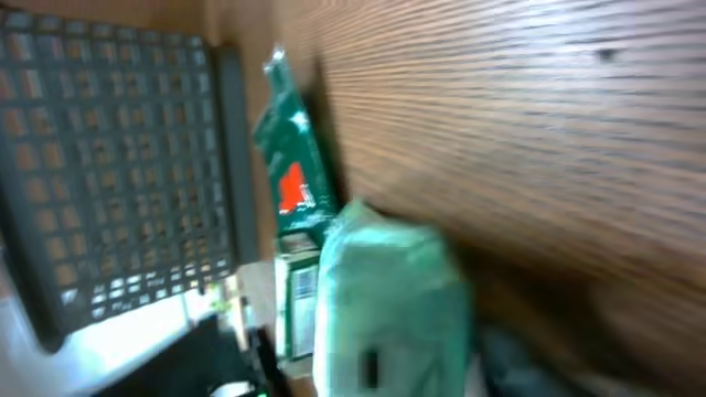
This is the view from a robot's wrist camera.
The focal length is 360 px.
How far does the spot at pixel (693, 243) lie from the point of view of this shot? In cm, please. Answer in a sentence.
From the viewpoint of this photo, the spot at pixel (693, 243) is 6.8 centimetres away.
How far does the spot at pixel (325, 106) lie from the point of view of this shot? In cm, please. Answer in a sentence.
From the viewpoint of this photo, the spot at pixel (325, 106) is 21.9 centimetres away.
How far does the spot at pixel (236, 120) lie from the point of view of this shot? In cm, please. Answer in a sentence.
From the viewpoint of this photo, the spot at pixel (236, 120) is 46.0 centimetres away.
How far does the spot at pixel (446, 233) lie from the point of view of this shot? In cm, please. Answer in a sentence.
From the viewpoint of this photo, the spot at pixel (446, 233) is 13.3 centimetres away.
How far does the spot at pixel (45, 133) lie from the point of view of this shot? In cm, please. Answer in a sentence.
From the viewpoint of this photo, the spot at pixel (45, 133) is 36.9 centimetres away.
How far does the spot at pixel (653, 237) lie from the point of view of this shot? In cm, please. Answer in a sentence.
From the viewpoint of this photo, the spot at pixel (653, 237) is 7.4 centimetres away.
